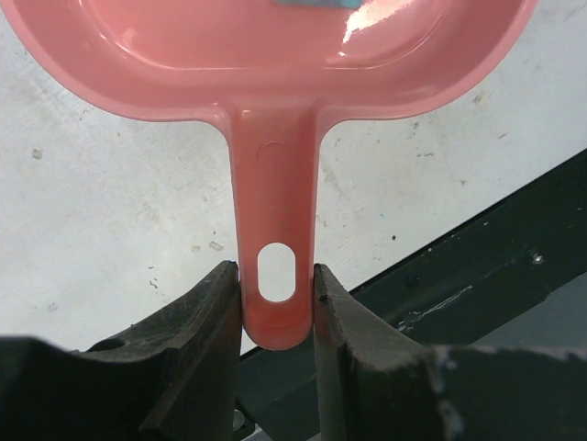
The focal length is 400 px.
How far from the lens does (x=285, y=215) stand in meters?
0.121

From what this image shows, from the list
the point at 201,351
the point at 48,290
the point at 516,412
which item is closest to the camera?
the point at 516,412

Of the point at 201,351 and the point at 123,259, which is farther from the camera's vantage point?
the point at 123,259

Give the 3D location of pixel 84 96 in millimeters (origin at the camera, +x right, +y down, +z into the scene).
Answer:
(-58, -34, 109)

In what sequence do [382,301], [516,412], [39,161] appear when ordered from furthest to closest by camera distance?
1. [382,301]
2. [39,161]
3. [516,412]

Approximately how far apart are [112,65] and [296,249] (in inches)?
3.19

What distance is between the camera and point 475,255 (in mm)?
382

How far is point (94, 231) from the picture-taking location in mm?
306

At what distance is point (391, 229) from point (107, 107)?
28.3 cm

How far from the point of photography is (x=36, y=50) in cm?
10.4

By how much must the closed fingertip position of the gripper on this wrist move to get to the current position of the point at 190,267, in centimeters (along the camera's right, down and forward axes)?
(-8.0, 2.1, 18.3)

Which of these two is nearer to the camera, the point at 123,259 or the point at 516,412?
the point at 516,412

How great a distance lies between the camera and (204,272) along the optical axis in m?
0.336

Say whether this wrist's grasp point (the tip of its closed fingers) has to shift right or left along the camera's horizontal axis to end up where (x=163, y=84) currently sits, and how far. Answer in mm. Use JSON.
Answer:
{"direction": "left", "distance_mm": 34}

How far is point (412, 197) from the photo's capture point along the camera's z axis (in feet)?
1.135

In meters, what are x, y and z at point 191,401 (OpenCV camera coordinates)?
(-0.018, 0.032, 0.069)

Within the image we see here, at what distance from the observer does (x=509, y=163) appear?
13.86 inches

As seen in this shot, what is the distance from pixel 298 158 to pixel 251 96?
0.073ft

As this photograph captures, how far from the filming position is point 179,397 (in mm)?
62

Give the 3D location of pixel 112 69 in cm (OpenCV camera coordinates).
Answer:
(-5.6, -4.6, 12.2)

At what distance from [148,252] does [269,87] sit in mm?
238

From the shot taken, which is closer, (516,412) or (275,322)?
(516,412)

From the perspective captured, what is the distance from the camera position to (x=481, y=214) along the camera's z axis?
0.370 meters

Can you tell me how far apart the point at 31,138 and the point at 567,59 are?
41.7 cm

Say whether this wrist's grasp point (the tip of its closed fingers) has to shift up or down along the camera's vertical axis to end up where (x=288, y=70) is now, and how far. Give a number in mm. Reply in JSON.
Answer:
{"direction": "up", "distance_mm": 68}

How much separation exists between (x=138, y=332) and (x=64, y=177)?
251mm

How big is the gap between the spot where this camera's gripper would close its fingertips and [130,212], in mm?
198
